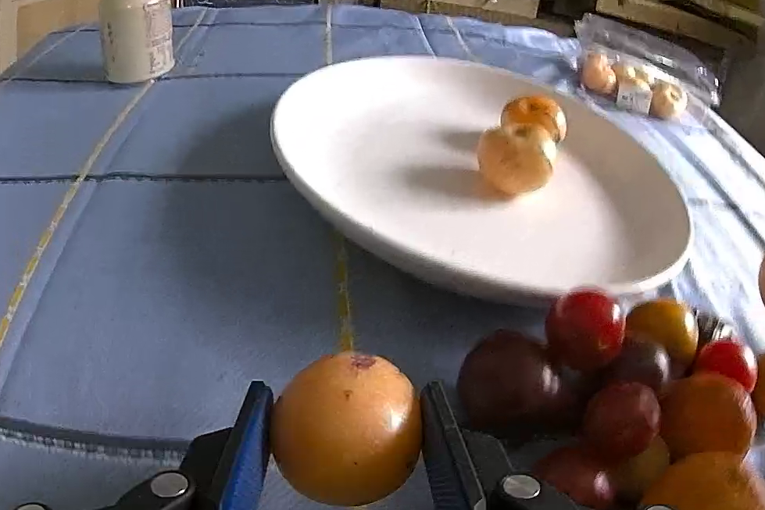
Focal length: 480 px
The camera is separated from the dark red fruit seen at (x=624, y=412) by 13.0 cm.
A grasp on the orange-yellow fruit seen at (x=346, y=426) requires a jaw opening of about 3.5 cm.
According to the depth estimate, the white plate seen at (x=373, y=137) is 29.9 cm from the camera.
